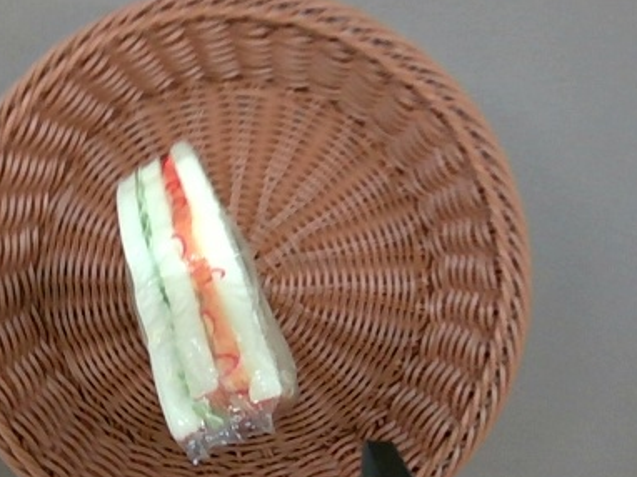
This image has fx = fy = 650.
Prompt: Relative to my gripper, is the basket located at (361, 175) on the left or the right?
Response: right

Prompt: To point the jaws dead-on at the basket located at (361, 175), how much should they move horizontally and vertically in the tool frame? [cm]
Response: 8.8 cm right and 5.7 cm up

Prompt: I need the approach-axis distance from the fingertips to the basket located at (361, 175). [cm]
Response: ~19.9 cm

